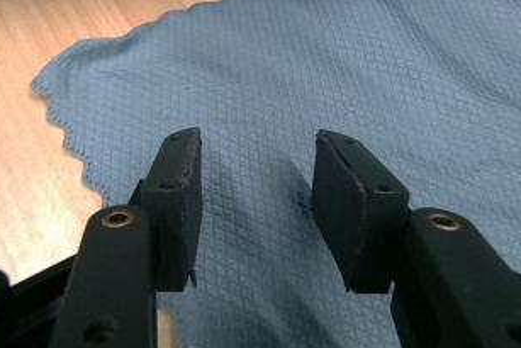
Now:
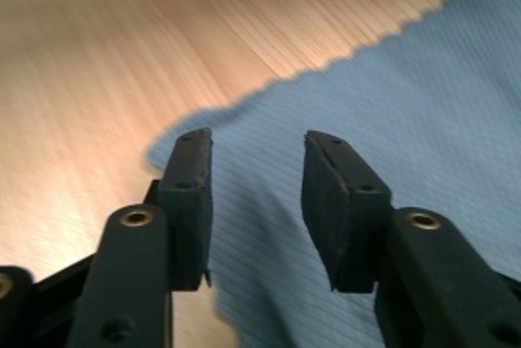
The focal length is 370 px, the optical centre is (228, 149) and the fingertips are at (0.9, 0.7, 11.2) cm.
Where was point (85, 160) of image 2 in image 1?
out of view
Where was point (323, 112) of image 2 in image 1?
[218, 40]
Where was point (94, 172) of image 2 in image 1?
out of view
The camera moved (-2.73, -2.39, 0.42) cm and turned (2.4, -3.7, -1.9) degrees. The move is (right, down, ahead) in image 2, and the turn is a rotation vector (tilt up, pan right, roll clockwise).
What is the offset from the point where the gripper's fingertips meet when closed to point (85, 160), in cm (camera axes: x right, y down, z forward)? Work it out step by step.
Same point in image 1: out of view, so can't triangulate
Depth ≈ 13.2 cm
Right of the camera = (x - centre x) × depth / focal length = (85 - 228) × 13.2 / 370 = -5.1 cm
Down from the camera = (y - centre y) × depth / focal length = (160 - 149) × 13.2 / 370 = 0.4 cm
Offset = (right, down, depth) - fingertips = (-5.1, 0.4, 13.2) - (0.9, 0.7, 11.2) = (-6.0, -0.3, 2.0) cm
Between the fingers? no
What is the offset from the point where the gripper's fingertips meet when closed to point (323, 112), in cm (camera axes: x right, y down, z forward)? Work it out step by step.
Same point in image 1: (218, 40)
Lens distortion: small
With the camera's turn undone = (218, 40) rotated by (-2.4, 3.7, 1.9) degrees = (245, 57)
Parallax in x = 245 - 323 = -78 px
Pixels from centre = 245 - 228 = 17 px
Depth = (focal length × move right - pixels from centre × move ahead) / parallax = (370 × (-2.73) - 17 × 0.42) / (-78) = (-1010.1 - 7.14) / (-78) = -1017.24 / (-78) = 13.0 cm
Right of the camera = (x - centre x) × depth / focal length = (323 - 228) × 13.0 / 370 = 3.3 cm
Down from the camera = (y - centre y) × depth / focal length = (112 - 149) × 13.0 / 370 = -1.3 cm
Offset = (right, down, depth) - fingertips = (3.3, -1.3, 13.0) - (0.9, 0.7, 11.2) = (2.4, -2.0, 1.8) cm
Between the fingers? no
